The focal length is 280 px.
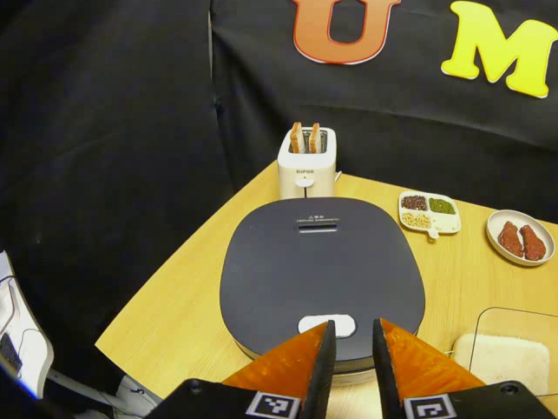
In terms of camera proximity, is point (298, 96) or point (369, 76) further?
point (298, 96)

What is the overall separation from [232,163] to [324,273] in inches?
33.87

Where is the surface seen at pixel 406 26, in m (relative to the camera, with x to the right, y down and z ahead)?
(0.291, -0.568, 0.535)

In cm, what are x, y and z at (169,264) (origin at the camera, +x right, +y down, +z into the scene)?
(-22.9, 12.2, 52.5)

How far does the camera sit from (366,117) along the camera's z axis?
732 millimetres

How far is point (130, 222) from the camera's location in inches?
32.31

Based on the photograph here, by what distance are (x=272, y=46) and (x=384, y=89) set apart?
38.5cm

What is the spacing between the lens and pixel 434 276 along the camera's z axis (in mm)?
438

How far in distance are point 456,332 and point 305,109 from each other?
77.6cm

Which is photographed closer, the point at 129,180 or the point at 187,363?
the point at 187,363

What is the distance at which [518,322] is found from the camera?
30.7cm

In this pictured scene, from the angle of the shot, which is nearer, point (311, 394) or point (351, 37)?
point (311, 394)

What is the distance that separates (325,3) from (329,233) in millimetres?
751

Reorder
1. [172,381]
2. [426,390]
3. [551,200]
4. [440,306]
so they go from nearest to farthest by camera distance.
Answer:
[426,390] → [172,381] → [440,306] → [551,200]

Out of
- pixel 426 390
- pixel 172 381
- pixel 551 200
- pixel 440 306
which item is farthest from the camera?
pixel 551 200

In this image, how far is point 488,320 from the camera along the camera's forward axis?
1.094 feet

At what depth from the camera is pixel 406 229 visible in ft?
1.80

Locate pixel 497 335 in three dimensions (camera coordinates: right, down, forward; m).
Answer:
(0.332, 0.246, 0.301)

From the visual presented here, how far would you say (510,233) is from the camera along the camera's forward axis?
0.47 m

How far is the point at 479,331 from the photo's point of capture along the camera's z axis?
0.32 m

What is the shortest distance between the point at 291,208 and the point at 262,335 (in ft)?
0.63

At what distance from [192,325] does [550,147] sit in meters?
0.99

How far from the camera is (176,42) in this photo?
2.199 feet
